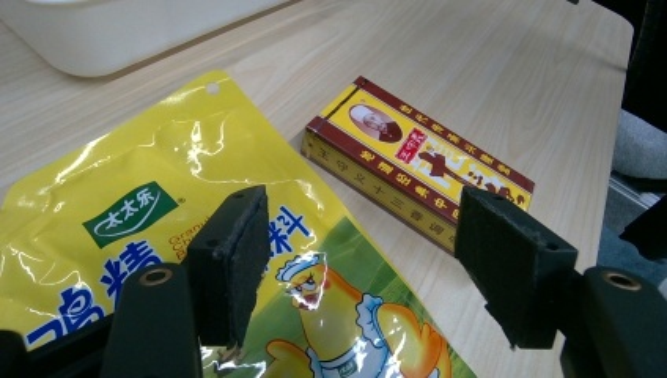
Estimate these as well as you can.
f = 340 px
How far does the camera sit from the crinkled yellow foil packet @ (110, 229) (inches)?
5.4
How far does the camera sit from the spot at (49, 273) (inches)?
4.9
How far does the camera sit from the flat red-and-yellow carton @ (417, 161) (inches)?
7.1
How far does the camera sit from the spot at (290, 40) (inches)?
9.9
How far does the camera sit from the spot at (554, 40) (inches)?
13.7
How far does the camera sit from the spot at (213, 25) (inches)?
8.5
